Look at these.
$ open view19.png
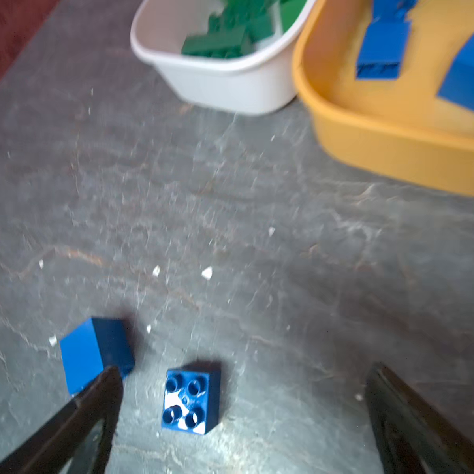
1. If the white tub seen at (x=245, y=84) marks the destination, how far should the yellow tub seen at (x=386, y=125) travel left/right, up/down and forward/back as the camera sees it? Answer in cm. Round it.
left by 7cm, up by 5cm and forward by 7cm
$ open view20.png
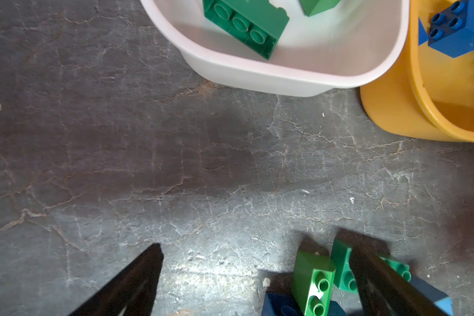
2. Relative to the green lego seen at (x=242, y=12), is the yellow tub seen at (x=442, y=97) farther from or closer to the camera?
farther
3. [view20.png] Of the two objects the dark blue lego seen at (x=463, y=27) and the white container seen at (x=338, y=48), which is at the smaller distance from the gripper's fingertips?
the white container
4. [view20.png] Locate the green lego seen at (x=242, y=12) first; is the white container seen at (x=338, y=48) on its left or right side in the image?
right
